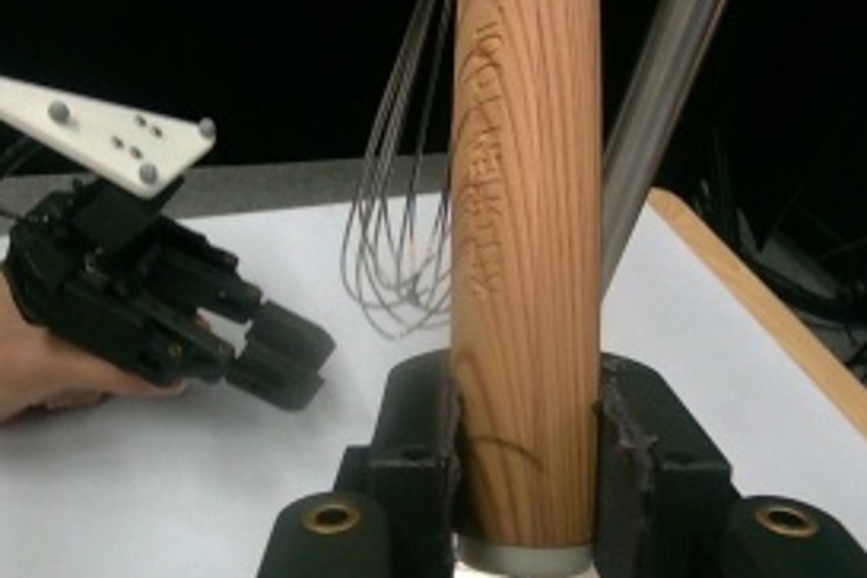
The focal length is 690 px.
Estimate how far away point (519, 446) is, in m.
0.091
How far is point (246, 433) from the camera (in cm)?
36.4
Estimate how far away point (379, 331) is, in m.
0.428
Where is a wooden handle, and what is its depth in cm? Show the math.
Position in the image: (528, 39)
Endpoints: (455, 289), (598, 289)
Apparent size = 598 − 455 = 143 px
Real size ≈ 2.0 cm
Distance = focal length × real size ÷ apparent size = 690 × 2.0 ÷ 143 = 9.7 cm
